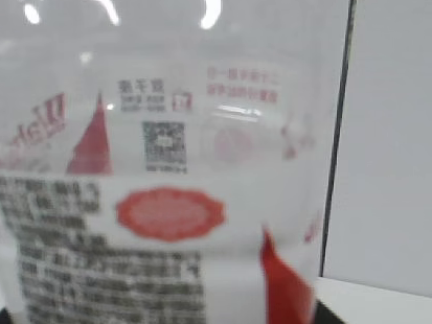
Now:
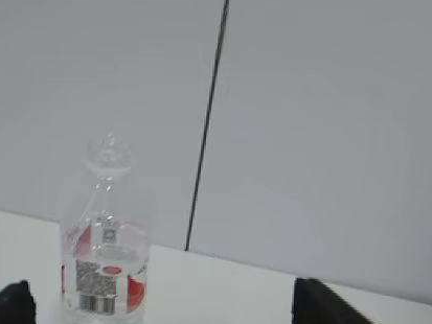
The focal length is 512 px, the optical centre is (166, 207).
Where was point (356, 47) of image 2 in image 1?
out of view
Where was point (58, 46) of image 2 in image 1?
out of view
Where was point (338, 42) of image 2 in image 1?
out of view
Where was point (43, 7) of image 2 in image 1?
out of view
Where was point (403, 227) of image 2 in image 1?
out of view
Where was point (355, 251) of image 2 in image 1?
out of view
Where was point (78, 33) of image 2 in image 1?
out of view
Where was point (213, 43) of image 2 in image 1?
out of view
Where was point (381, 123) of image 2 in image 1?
out of view
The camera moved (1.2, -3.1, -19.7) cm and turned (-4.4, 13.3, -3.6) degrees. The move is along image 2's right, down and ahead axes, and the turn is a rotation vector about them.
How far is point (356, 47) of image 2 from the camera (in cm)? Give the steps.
Match in image 1: out of view, so can't triangulate
Depth ~ 46.3 cm
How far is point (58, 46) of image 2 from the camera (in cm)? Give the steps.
Match in image 1: out of view, so can't triangulate
Depth ~ 52.0 cm
